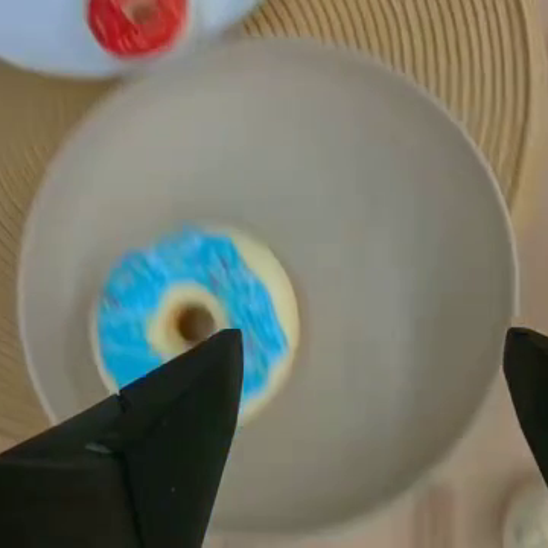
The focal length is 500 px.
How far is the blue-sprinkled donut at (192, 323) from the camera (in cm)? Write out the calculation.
True size ≈ 7.8 cm
Edges: (102, 292), (297, 341)
Size in the image = √((297 - 102)² + (341 - 292)²) = 201 px
Distance from the camera = focal length × true size / size in the image = 500 × 7.8 / 201 = 19.4 cm
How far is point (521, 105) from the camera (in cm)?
22.5
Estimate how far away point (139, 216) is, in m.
0.222
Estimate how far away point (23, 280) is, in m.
0.200
